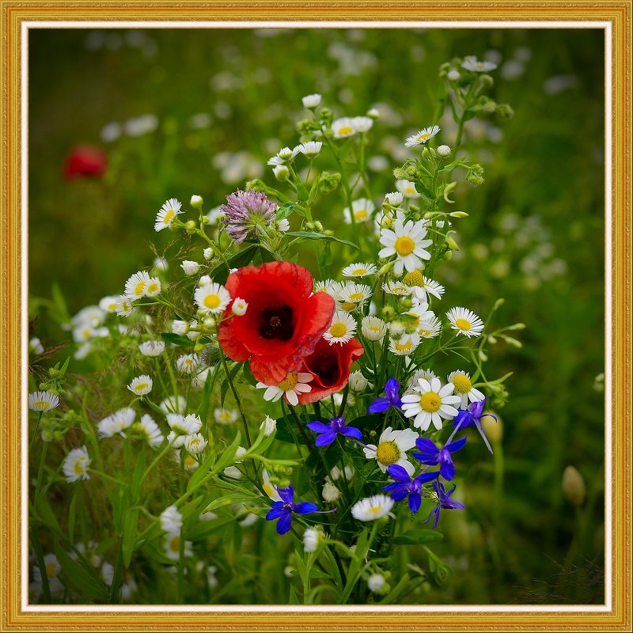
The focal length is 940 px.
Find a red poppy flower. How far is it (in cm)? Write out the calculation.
Pixel: (275, 319)
Opposite edges: (258, 379), (289, 262)
Size in the image = sqrt((289 - 258)^2 + (379 - 262)^2) = 121 px
Real size: about 6.2 cm
Distance from the camera = focal length * real size / size in the image = 940 * 6.2 / 121 = 48.2 cm
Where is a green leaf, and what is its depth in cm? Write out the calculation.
Pixel: (320, 237)
Opposite edges: (286, 233), (358, 247)
Size in the image = sqrt((358 - 286)^2 + (247 - 233)^2) = 73 px
Real size: about 3.8 cm
Distance from the camera = focal length * real size / size in the image = 940 * 3.8 / 73 = 48.9 cm
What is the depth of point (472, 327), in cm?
51.3
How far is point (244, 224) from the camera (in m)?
0.49
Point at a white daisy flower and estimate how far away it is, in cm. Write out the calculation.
Pixel: (392, 449)
Opposite edges: (365, 456), (418, 437)
Size in the image = sqrt((418 - 365)^2 + (456 - 437)^2) = 56 px
Real size: about 2.9 cm
Distance from the camera = focal length * real size / size in the image = 940 * 2.9 / 56 = 48.7 cm
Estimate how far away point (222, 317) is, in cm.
48.1
